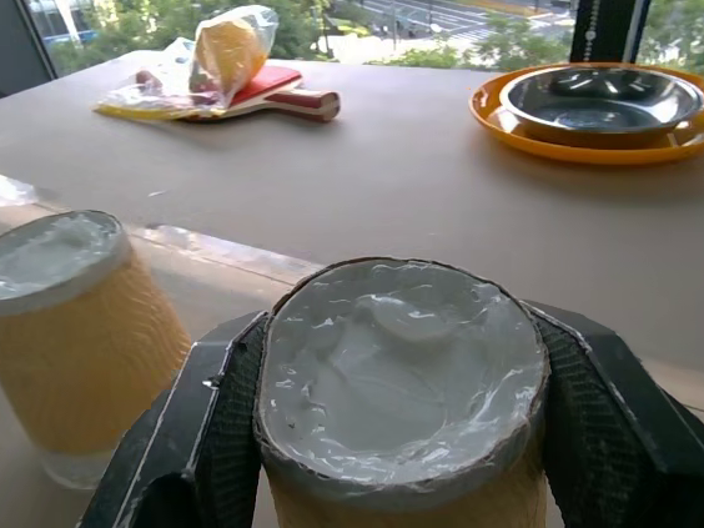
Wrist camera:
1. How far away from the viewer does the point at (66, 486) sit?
0.187 m
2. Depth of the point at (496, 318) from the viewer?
0.089 m
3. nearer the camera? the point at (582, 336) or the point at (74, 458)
The point at (582, 336)
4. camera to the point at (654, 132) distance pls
0.341 m
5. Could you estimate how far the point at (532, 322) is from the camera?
0.086 m
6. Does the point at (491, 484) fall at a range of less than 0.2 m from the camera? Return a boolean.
True
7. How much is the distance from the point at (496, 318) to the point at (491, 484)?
0.029 m
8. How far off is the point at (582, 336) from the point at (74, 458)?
0.178 m
